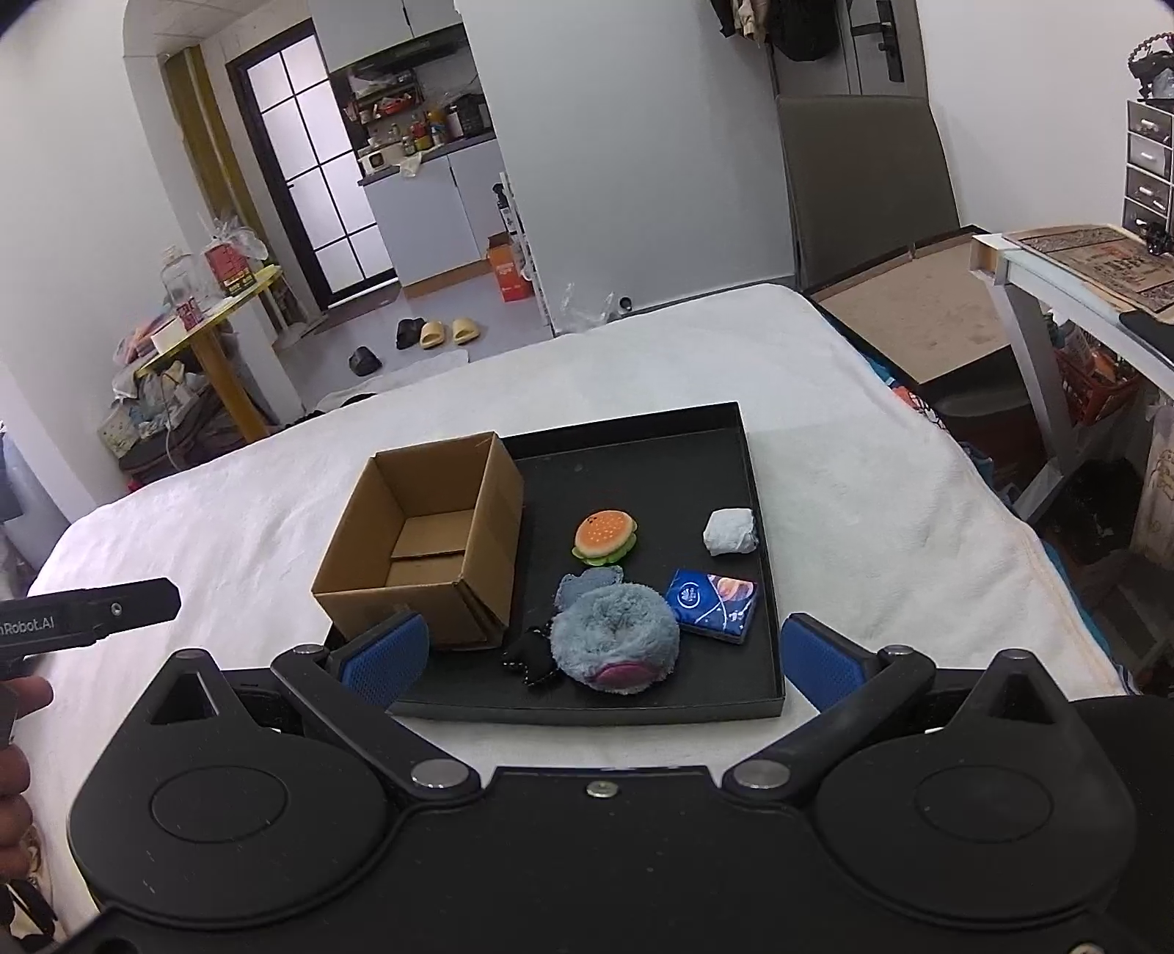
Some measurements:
is the fluffy blue plush at (615, 637) over 2 inches wide -> yes
Depth to the fluffy blue plush at (615, 637), please. -> ~15.7 inches
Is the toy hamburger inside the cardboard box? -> No, the toy hamburger is outside the cardboard box.
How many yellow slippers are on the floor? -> There are two yellow slippers on the floor.
Which object lies further away from the lens, the cardboard box at (426, 544) or the tray at (764, 588)? -> the cardboard box
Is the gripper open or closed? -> It is open.
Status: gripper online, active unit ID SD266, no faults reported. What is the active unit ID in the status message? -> SD266
